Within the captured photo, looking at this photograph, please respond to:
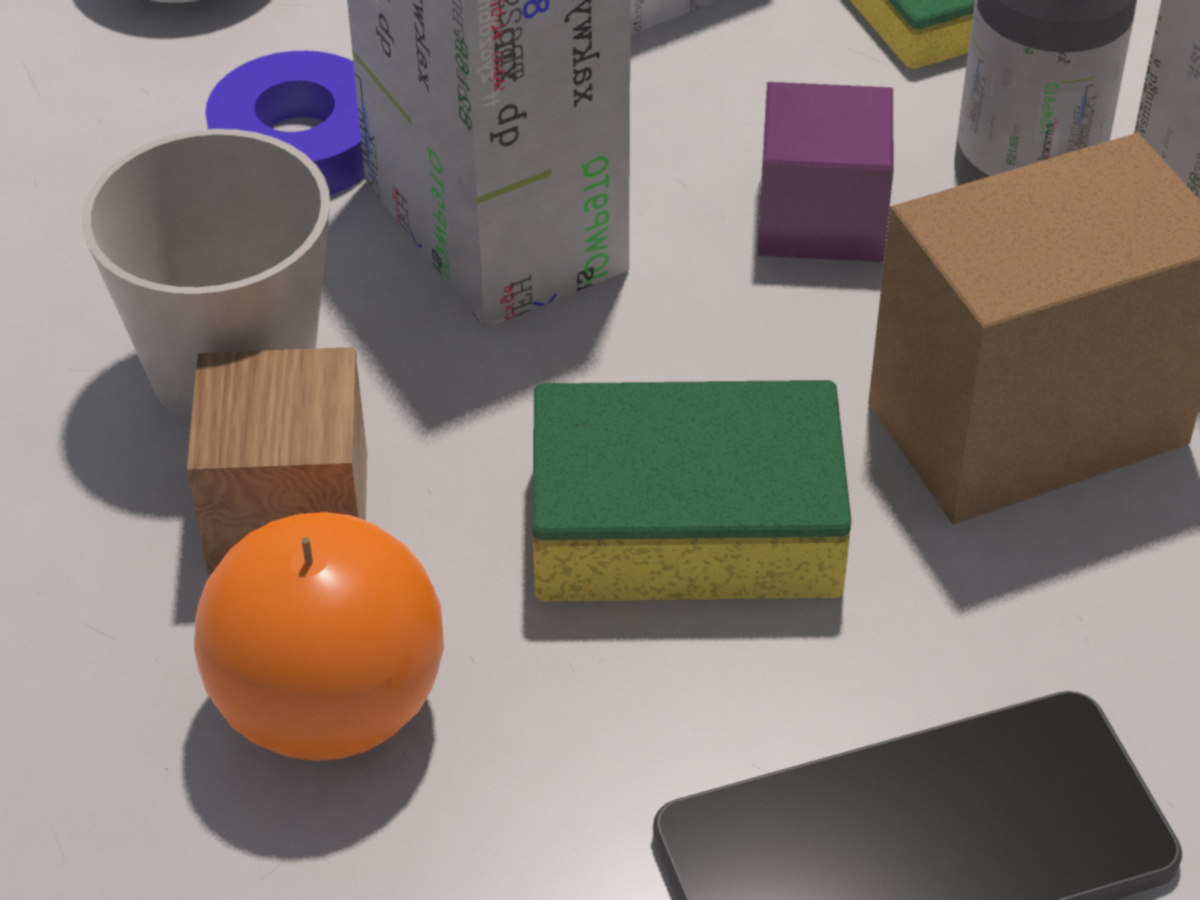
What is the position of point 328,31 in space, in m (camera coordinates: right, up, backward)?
(-0.115, 0.177, -1.009)

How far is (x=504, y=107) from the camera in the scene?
81.6cm

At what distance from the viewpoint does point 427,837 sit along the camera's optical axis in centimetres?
73.5

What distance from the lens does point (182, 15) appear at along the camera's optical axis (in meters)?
1.017

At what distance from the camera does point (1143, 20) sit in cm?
101.1

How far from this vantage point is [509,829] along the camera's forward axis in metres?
0.737

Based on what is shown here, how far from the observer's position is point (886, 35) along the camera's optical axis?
3.268 feet

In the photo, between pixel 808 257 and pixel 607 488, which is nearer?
pixel 607 488

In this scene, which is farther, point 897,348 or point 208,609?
point 897,348

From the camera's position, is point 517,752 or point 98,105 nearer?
point 517,752

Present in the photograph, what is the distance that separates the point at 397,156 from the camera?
897mm

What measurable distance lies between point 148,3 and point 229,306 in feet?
0.914

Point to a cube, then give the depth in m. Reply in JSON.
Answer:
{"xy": [826, 171], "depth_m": 0.878}

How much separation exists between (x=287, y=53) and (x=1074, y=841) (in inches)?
18.11

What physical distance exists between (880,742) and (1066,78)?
0.275m

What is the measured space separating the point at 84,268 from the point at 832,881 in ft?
1.265

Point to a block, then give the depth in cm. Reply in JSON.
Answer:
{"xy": [274, 441], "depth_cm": 77.6}

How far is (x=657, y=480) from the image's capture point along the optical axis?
2.570 ft

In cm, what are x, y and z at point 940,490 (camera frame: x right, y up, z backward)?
(11.7, -1.4, -82.0)
